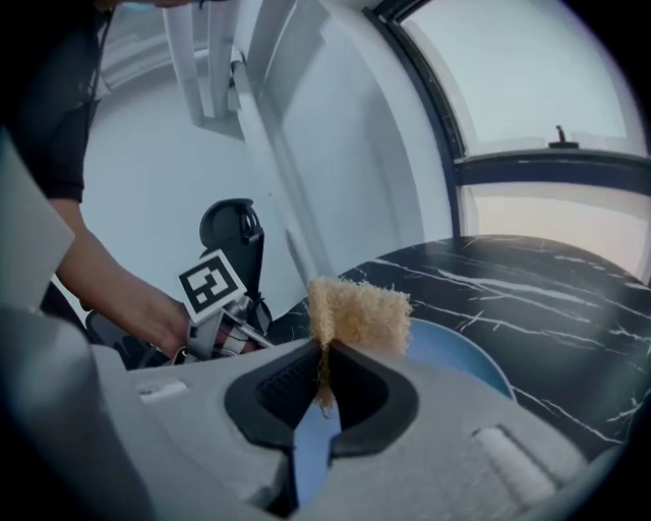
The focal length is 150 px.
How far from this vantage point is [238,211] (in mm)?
535

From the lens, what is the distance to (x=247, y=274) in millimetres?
762

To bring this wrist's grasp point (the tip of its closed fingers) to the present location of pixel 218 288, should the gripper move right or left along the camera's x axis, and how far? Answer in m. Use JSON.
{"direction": "left", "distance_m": 0.108}

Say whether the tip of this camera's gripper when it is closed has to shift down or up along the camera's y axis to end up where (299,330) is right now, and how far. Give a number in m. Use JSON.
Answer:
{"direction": "down", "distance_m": 0.078}

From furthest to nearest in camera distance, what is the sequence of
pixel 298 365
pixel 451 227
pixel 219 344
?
pixel 451 227
pixel 219 344
pixel 298 365

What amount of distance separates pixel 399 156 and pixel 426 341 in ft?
1.471

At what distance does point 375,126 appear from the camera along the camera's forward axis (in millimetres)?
362

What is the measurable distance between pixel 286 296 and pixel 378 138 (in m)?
0.976

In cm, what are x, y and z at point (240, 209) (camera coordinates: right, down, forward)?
(-33.9, -20.2, 53.7)

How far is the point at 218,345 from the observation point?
0.135 metres

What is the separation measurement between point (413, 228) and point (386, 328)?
43.5cm

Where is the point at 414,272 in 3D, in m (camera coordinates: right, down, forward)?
(0.193, 0.026, 0.312)

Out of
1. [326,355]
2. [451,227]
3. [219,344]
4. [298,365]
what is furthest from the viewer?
[451,227]

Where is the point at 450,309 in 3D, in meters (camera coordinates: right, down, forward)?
(0.186, 0.075, 0.190)

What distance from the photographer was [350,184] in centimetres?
59.8

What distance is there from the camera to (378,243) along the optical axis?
616 millimetres

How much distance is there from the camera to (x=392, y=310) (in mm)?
97

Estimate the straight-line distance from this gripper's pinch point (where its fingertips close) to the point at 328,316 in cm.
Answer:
1.6

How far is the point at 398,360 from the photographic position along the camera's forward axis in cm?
6.9

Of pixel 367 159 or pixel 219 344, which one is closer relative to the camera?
pixel 219 344

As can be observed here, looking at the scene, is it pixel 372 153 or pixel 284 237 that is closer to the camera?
pixel 372 153

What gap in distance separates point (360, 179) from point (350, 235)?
29.4cm

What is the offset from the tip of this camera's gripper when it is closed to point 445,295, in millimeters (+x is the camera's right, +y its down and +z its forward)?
(206, 6, 112)

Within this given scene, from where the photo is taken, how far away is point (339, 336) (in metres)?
0.102

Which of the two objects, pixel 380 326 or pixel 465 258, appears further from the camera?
pixel 465 258

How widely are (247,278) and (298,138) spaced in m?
0.830

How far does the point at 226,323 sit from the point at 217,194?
1286 mm
